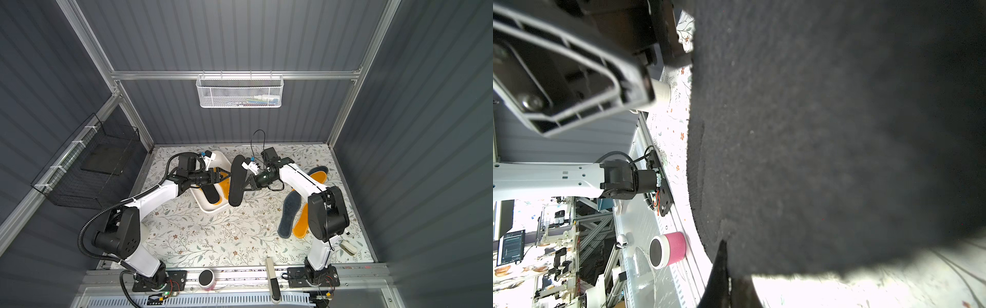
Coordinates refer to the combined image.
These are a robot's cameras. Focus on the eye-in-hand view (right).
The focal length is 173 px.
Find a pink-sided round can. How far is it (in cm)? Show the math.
Pixel: (668, 249)
Opposite edges: (649, 254), (686, 246)
Size in pixels = sqrt((686 - 649)^2 + (254 - 246)^2) = 38 px
Actual size ≈ 8.4 cm
Distance from the camera = focal length * actual size / size in pixels = 173 * 8.4 / 38 = 38.2 cm
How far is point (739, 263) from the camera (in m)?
0.074
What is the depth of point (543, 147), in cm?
58.9
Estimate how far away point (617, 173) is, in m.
0.427
